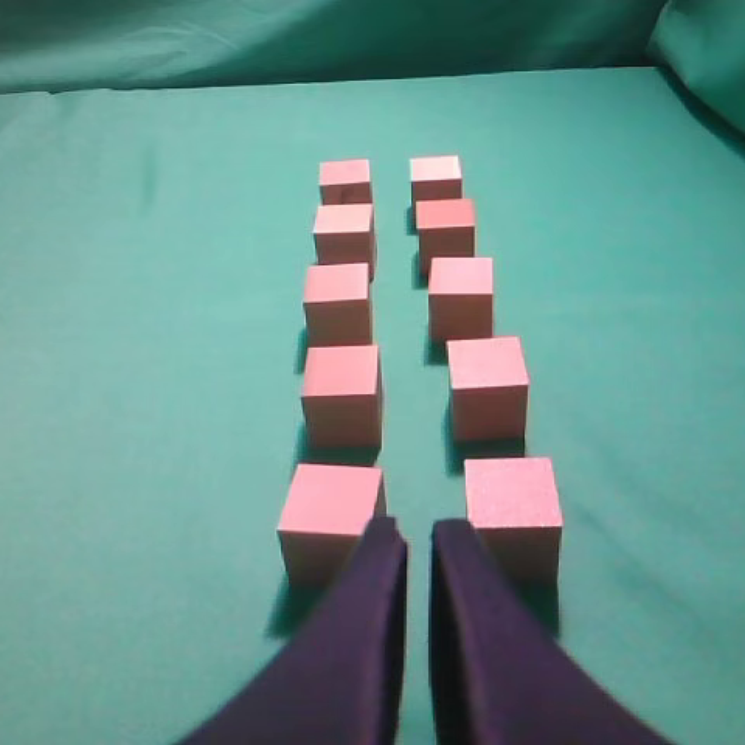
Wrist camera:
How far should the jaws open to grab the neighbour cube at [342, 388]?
Maybe 31 mm.
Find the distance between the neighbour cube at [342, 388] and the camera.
Roughly 300 mm from the viewpoint.
